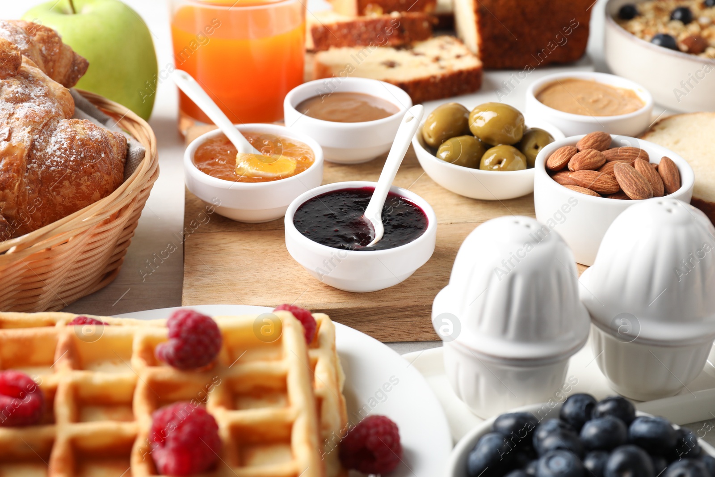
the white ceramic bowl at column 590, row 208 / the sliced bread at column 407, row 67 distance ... 9.9 inches
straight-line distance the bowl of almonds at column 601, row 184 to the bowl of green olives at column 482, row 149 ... 3.2 inches
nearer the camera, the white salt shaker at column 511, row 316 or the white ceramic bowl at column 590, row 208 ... the white salt shaker
